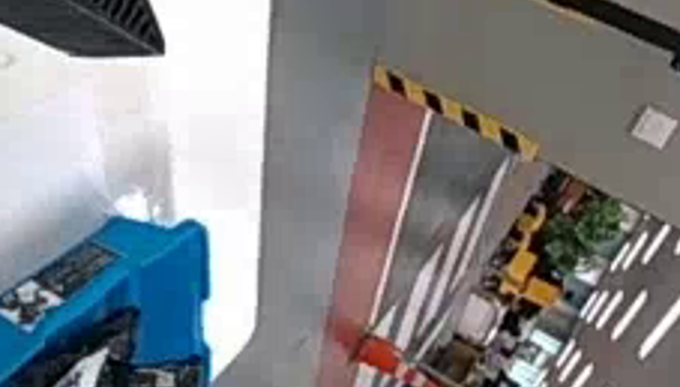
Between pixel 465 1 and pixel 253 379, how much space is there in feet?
7.44

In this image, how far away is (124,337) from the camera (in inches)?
24.17

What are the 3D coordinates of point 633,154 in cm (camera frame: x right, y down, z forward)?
(112.3, -15.0, 240.3)

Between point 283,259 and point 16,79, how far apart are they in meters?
2.71

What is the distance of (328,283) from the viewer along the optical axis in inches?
153.13

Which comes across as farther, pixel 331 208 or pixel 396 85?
pixel 331 208

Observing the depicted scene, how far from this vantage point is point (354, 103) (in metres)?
2.97

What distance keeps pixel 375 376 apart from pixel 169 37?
19.226 ft

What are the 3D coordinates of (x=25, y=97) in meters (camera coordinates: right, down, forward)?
(-0.204, -0.062, 0.443)

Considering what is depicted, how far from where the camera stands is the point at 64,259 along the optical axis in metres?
0.53

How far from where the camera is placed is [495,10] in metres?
2.44

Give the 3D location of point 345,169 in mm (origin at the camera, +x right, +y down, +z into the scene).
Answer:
(37, -116, 3248)

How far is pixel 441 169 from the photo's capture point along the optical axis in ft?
15.81

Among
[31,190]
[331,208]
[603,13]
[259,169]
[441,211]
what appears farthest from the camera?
[441,211]

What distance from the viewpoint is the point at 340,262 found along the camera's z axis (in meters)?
3.89

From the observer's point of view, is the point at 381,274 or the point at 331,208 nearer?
the point at 331,208

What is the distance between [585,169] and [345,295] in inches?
85.41

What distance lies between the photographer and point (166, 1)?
1.671ft

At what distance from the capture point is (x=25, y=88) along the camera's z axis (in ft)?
1.44

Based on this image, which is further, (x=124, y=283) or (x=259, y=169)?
(x=259, y=169)

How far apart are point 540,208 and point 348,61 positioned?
29.978 feet

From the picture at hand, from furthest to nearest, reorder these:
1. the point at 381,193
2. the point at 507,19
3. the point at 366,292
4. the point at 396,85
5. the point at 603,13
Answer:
the point at 366,292 → the point at 381,193 → the point at 396,85 → the point at 507,19 → the point at 603,13

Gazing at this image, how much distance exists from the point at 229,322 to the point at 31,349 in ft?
1.48
